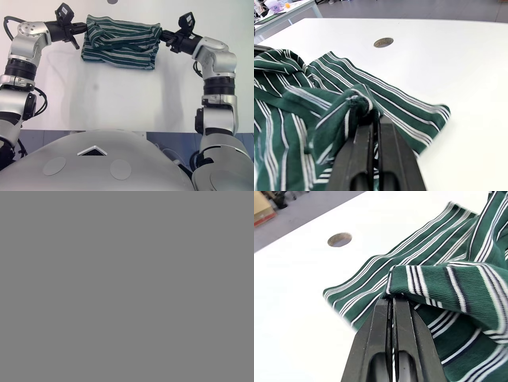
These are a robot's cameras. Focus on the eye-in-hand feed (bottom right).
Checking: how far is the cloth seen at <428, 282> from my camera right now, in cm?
8.1 centimetres
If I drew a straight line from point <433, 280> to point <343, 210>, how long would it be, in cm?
39.5 centimetres
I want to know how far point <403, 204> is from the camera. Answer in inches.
13.0 inches
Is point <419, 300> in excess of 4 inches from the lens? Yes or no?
No
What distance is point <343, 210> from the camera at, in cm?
35.8 centimetres
